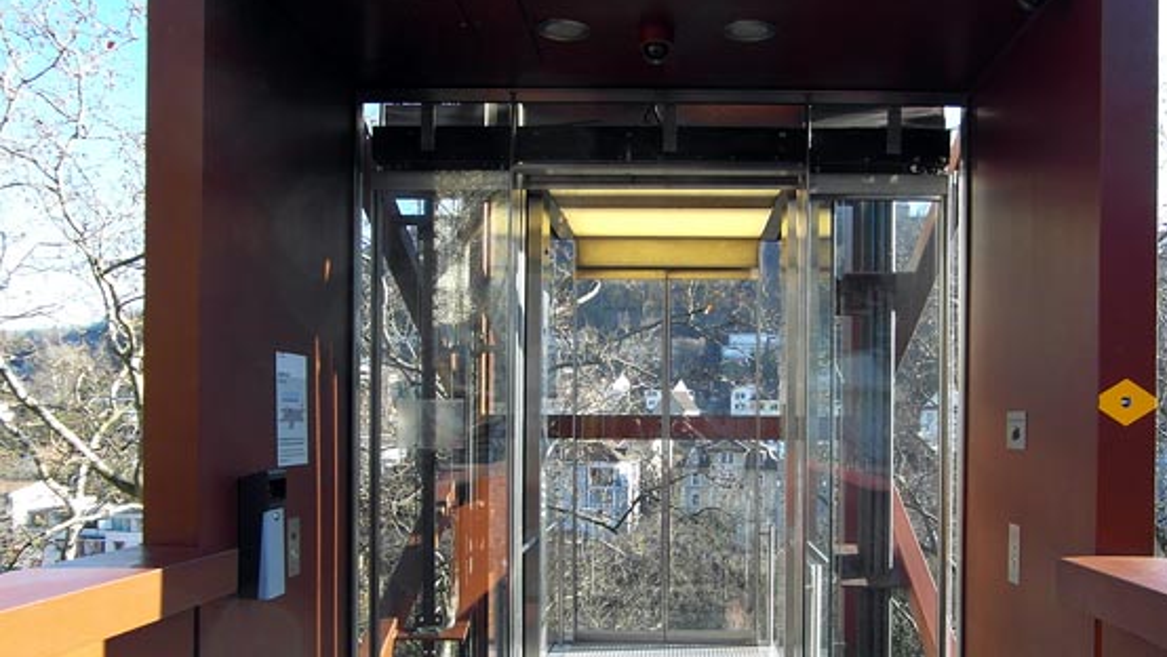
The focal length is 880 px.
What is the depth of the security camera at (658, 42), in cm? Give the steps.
Edges: (655, 18), (655, 66)
Physical span ≈ 17.6 cm
Apparent span = 66 - 18 = 48 px
Depth = focal length × physical span / apparent span = 880 × 17.6 / 48 = 322.7 cm
